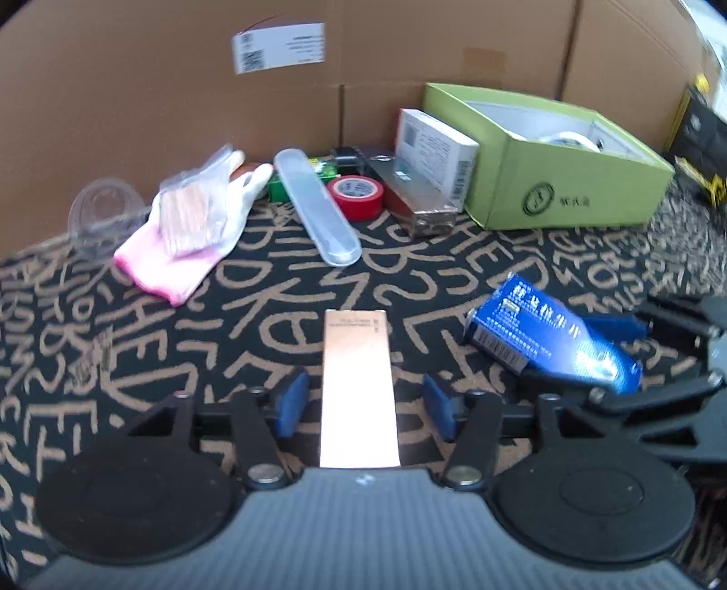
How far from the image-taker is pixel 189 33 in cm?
18.9

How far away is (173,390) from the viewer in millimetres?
151

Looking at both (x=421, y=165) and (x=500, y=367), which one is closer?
(x=500, y=367)

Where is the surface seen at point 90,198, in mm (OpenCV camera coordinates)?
(-257, -90, 229)

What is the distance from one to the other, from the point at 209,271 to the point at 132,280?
0.209ft

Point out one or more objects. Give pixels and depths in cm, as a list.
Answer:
- silver box [414,200]: 24.9 cm
- white carton [436,154]: 27.1 cm
- copper-coloured carton [359,385]: 13.8 cm
- patterned counter [136,354]: 16.2 cm
- cardboard wall [136,90]: 20.2 cm
- glove [180,274]: 20.3 cm

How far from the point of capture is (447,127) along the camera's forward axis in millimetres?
266

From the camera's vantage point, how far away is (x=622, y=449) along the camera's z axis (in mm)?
53

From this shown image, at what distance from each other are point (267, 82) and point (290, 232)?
148mm

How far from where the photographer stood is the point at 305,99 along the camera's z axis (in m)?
0.279

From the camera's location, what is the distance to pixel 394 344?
0.182 m

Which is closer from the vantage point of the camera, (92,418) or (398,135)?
(92,418)

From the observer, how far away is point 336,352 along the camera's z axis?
149mm

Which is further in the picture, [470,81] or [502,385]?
[470,81]

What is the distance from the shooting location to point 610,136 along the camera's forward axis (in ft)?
1.099

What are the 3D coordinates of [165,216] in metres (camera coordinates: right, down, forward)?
(-0.151, -0.059, 0.220)

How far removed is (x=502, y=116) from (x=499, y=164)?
0.161 metres

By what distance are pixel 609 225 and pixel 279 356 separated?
0.355 m
